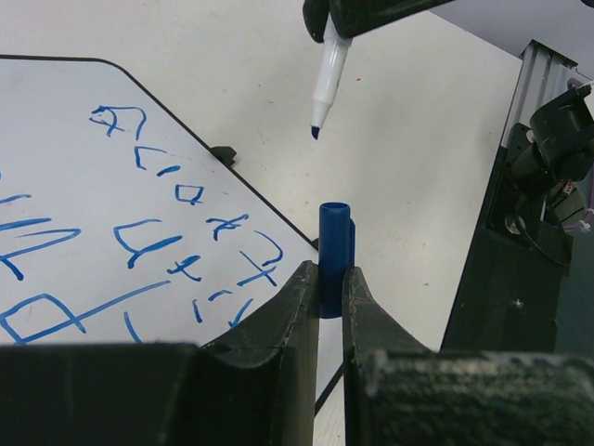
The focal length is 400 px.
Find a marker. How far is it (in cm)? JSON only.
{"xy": [330, 67], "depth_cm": 13.6}
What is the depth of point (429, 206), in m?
0.52
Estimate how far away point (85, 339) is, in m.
0.24
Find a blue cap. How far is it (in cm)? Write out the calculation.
Position in the image: (334, 245)
Edges: (318, 260), (354, 260)
Span in the image = 354 − 318 = 36 px
Actual span ≈ 1.2 cm
Distance from the camera = focal length × actual span / span in the image = 400 × 1.2 / 36 = 13.3 cm
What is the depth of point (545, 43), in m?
0.70
